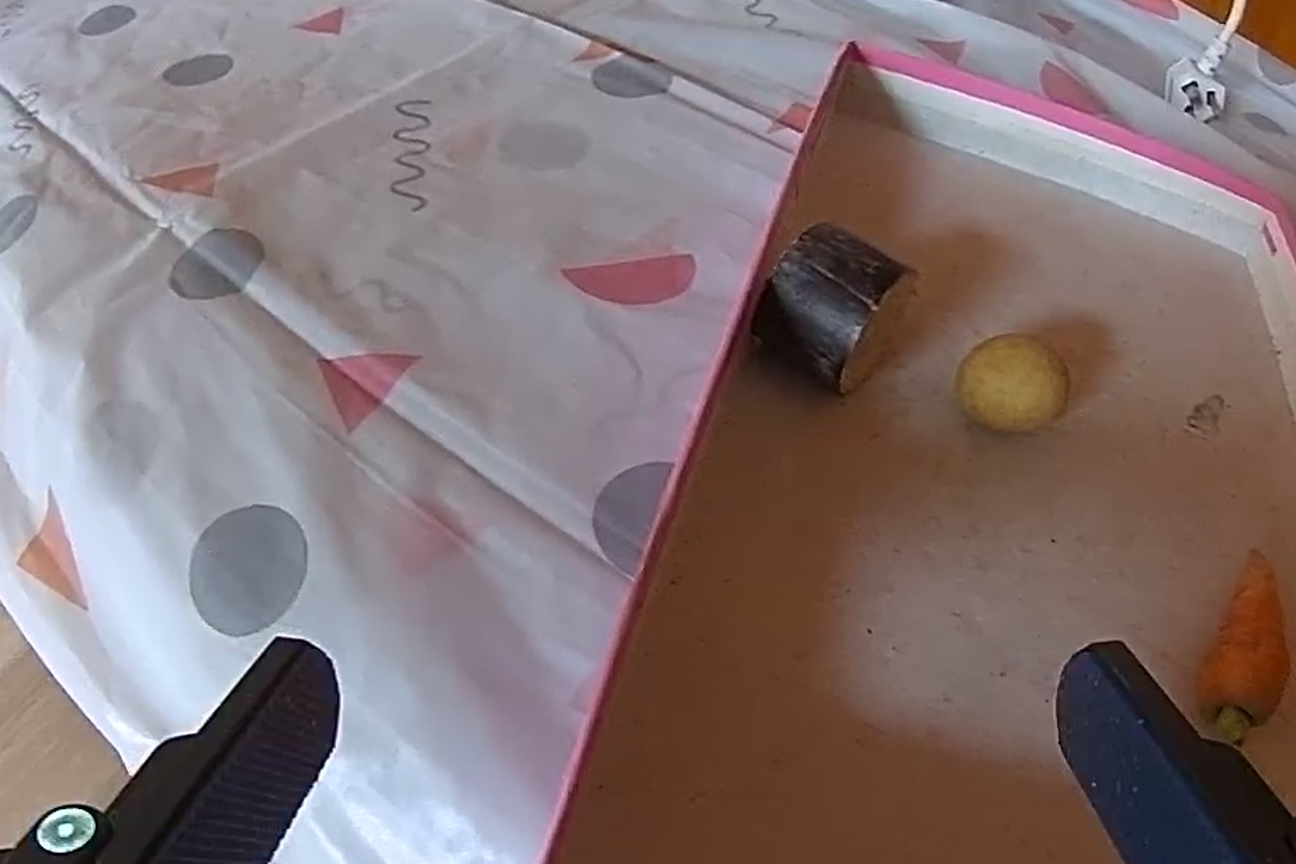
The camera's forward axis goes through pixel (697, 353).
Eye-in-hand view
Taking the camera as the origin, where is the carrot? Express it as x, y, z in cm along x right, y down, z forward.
(12.6, 5.8, 16.1)
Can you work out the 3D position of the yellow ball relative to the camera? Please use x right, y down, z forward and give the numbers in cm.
(7.8, -0.2, 20.7)
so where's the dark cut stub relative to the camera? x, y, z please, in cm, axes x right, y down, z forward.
(3.3, -1.6, 20.4)
